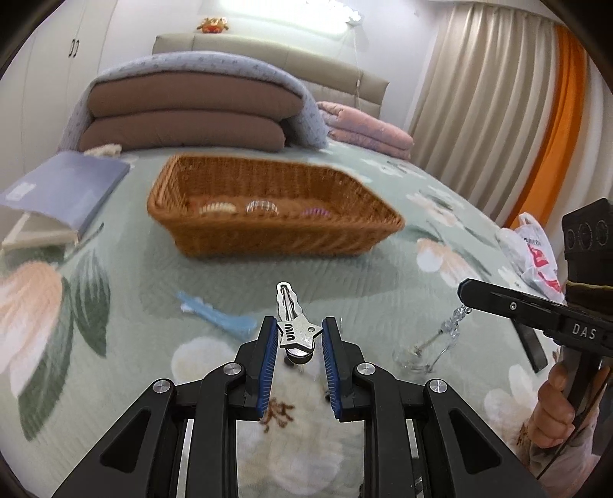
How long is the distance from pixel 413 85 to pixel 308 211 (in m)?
2.488

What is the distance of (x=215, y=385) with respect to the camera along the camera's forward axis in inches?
2.73

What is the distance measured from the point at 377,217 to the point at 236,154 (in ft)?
1.401

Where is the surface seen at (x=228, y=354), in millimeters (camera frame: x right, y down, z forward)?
(-54, 68, 160)

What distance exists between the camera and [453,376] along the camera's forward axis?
183mm

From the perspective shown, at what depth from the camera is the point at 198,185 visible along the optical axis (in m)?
0.305

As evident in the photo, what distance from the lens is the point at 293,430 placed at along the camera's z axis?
0.127 m

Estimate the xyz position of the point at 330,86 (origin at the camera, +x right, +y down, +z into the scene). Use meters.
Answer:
(0.222, -1.364, 1.460)

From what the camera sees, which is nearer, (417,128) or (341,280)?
(341,280)

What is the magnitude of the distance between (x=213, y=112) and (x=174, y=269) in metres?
0.523

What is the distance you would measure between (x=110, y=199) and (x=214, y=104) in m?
0.401

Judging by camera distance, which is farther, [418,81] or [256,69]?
[418,81]

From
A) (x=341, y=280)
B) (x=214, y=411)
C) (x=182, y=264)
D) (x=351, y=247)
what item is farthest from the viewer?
(x=351, y=247)

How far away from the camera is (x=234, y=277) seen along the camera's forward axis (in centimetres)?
22.2

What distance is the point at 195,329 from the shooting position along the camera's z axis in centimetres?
16.8

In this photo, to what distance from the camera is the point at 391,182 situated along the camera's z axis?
72.5cm

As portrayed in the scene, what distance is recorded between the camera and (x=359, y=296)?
245 mm
